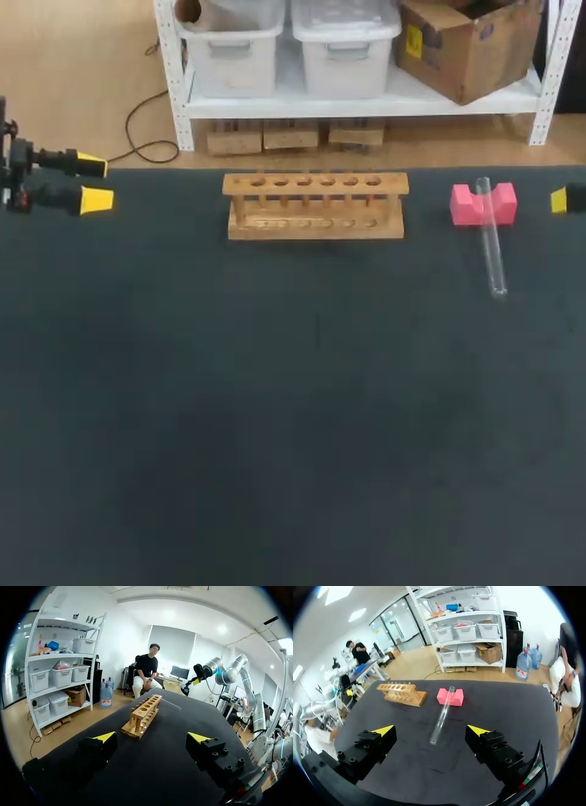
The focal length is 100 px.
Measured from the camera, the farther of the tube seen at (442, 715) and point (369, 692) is point (369, 692).
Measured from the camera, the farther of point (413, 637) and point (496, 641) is point (413, 637).
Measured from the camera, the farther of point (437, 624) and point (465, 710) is point (437, 624).
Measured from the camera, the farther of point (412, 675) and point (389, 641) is point (389, 641).
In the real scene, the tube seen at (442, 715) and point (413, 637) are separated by 4.92 meters, point to point.
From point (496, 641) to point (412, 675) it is 1.83 meters.
